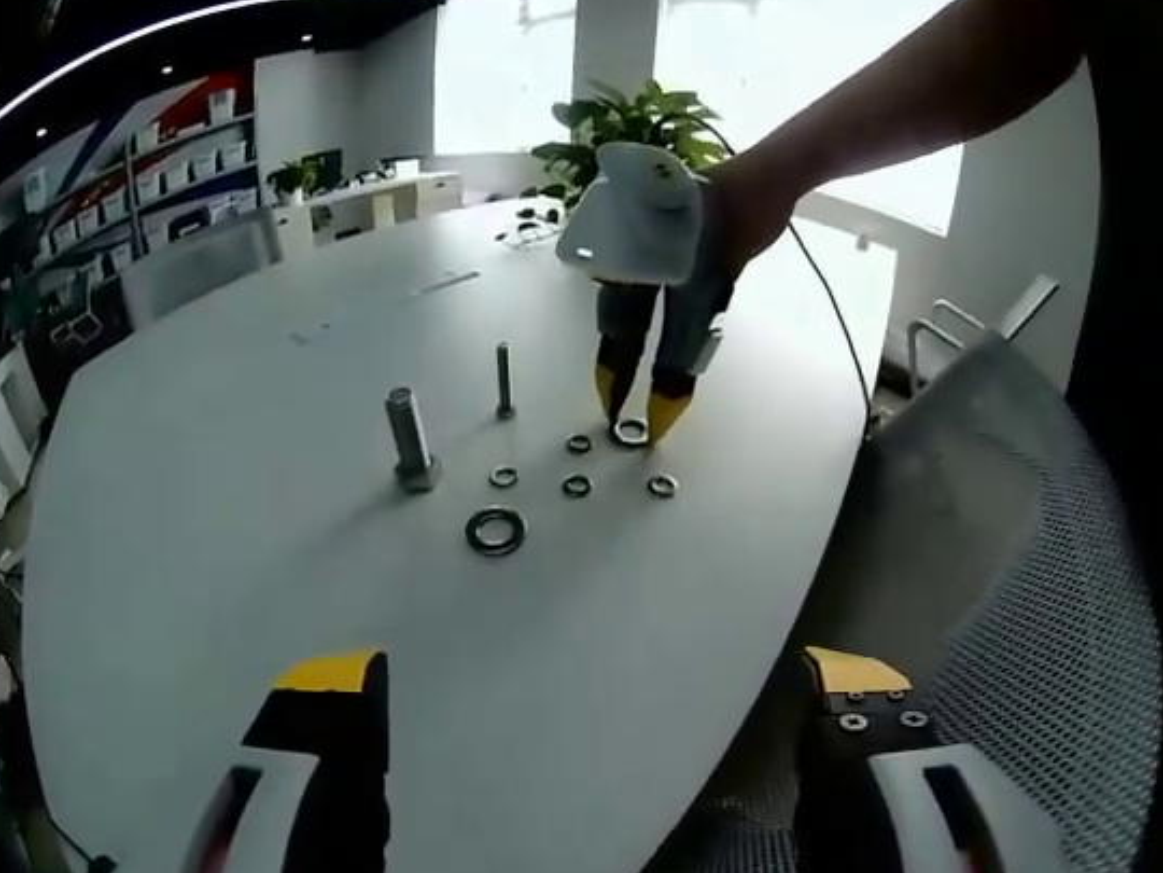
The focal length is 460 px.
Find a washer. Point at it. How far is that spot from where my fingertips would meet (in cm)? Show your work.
Where the fingertips would meet: at (589, 673), depth ≈ 11.6 cm
Washer: at (498, 514), depth ≈ 27.6 cm
Forward = object depth - fingertip depth = 27.6 - 11.6 = 16.0 cm
Right of the fingertips ≈ -5.2 cm
Down from the fingertips ≈ -2.6 cm
Distance = √(forward² + right² + down²) = √(16.0² + (-5.2)² + (-2.6)²) = 17.0 cm
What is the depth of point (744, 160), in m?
0.22
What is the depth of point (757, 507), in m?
0.29
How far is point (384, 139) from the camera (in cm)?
306.7
